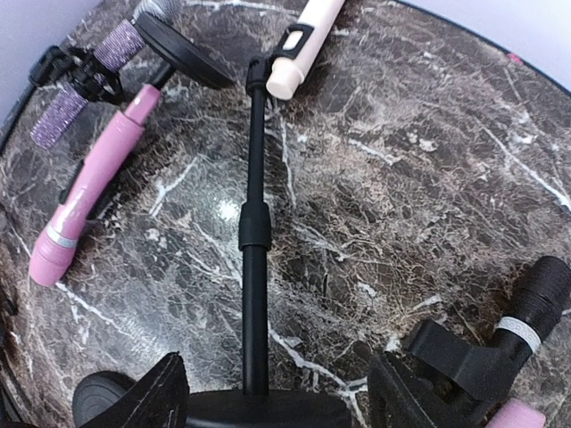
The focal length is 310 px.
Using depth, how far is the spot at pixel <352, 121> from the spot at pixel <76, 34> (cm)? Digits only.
55.4
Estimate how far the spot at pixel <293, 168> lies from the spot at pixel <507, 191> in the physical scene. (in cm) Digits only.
18.8
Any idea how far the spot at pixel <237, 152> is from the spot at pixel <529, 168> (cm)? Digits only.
27.0
